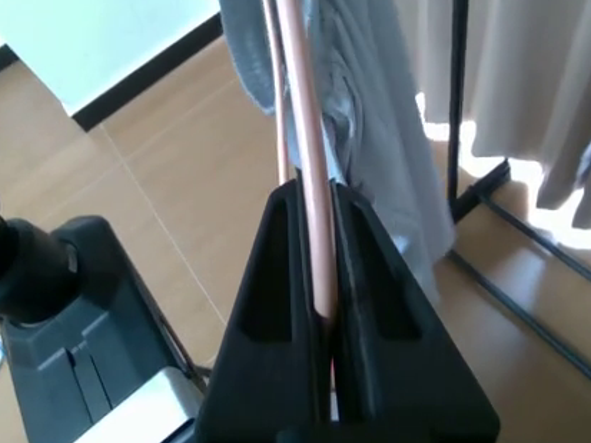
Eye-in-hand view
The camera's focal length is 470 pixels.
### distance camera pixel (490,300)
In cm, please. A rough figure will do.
It's 101 cm away.

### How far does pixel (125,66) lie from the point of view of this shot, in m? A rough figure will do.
Close to 1.85 m.

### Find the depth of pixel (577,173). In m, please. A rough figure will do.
Roughly 0.89 m.

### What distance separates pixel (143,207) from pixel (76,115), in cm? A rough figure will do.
Close to 61 cm.

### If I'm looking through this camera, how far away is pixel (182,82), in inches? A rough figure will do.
That's 71 in.

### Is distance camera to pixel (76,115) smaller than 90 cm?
no

